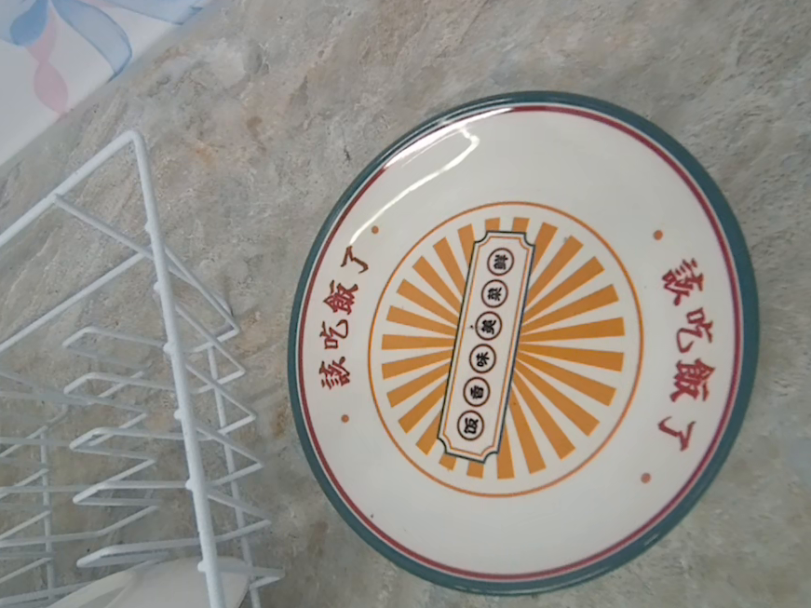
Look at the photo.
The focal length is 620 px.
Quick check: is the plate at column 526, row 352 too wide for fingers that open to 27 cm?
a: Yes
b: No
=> b: No
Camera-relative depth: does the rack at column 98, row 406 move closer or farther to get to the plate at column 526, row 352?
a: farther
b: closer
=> b: closer
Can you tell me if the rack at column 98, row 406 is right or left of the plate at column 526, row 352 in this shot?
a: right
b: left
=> b: left
